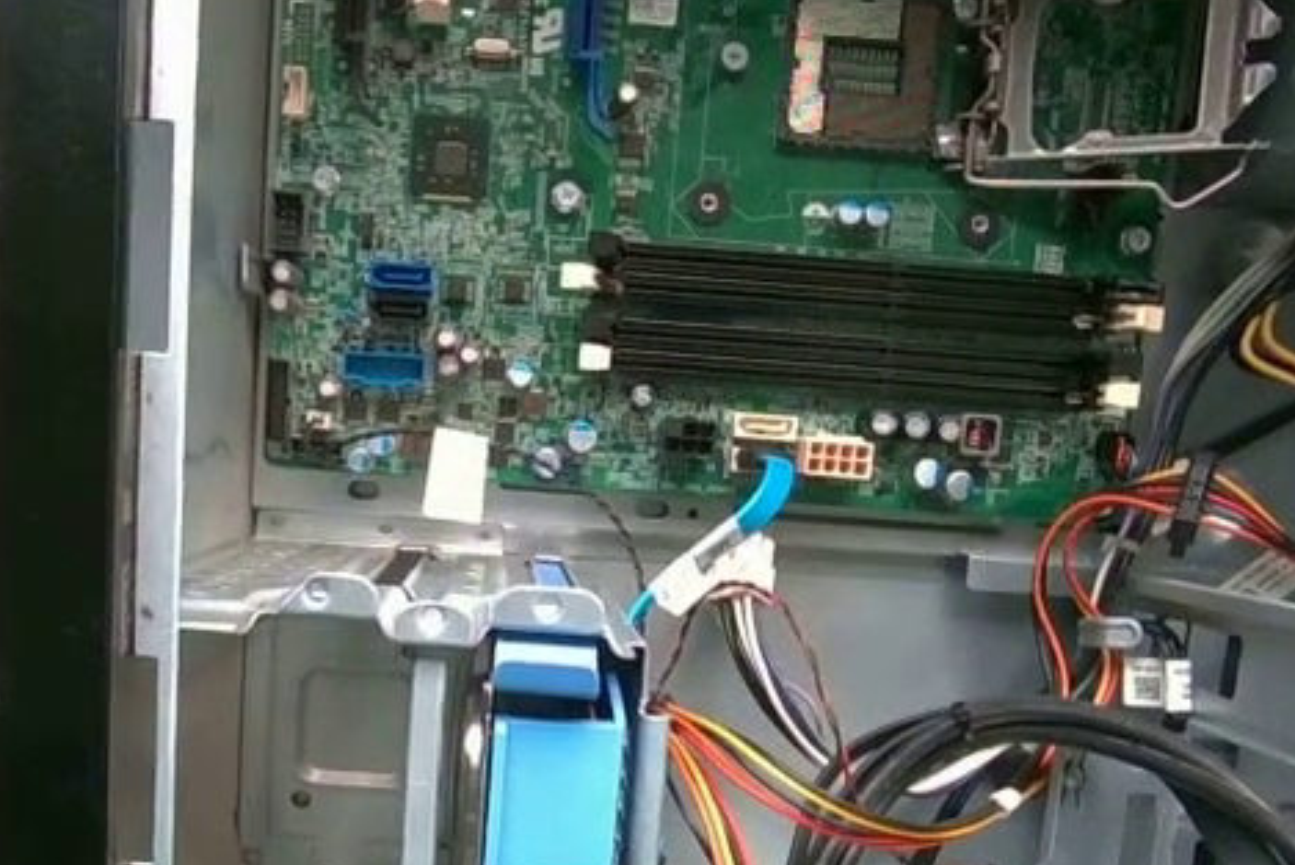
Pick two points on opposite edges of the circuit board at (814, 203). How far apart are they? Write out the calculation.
Actual size: about 24.7 cm
Edges: (271, 183), (1156, 217)
Size in pixels = sqrt((1156 - 271)^2 + (217 - 183)^2) = 886 px
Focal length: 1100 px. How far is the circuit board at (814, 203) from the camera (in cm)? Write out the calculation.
Depth = focal length * actual size / size in pixels = 1100 * 24.7 / 886 = 30.7 cm
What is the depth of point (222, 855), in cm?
30.9
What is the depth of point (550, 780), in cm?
17.8
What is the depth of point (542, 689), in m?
0.17
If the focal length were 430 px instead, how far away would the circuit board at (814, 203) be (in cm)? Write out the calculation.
Depth = focal length * actual size / size in pixels = 430 * 24.7 / 886 = 12.0 cm
